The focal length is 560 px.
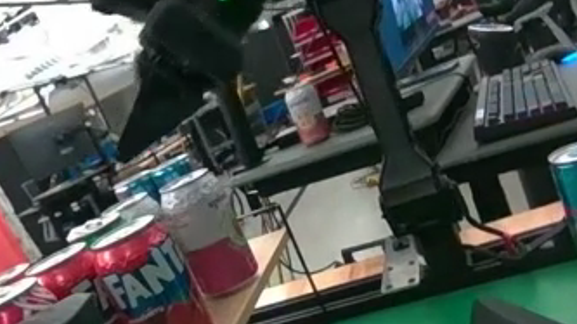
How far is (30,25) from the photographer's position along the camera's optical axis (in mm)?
4636

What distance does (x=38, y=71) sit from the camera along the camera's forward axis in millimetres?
4703

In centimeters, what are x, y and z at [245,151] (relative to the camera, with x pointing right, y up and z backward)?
(-9.9, 2.1, -125.4)

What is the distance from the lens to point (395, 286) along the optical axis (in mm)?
715

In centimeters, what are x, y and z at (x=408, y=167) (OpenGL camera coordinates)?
(13.8, -0.8, -67.6)

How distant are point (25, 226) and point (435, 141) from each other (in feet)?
15.243

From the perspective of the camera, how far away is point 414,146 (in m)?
0.680

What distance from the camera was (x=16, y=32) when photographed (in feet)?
15.112

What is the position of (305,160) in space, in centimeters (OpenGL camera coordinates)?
(3.2, 0.1, -113.1)

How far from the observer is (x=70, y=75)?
4.765m

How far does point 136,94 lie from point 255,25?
9.9 centimetres

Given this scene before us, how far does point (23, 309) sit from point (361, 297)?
0.476 metres

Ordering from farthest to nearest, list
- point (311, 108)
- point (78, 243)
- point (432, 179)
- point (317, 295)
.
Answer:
point (311, 108)
point (317, 295)
point (432, 179)
point (78, 243)

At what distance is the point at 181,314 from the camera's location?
411mm

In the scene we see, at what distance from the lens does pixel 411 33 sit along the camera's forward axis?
4.093 feet

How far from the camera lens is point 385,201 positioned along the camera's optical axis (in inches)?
26.83

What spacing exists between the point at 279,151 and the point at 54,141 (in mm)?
3127

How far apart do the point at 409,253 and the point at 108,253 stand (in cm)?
50.3

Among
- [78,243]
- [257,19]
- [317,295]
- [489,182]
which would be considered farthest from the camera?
[489,182]

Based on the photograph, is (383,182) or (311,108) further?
(311,108)

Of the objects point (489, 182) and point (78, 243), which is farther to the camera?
point (489, 182)

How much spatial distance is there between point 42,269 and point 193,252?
158 mm

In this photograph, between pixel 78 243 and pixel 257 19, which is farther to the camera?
pixel 78 243
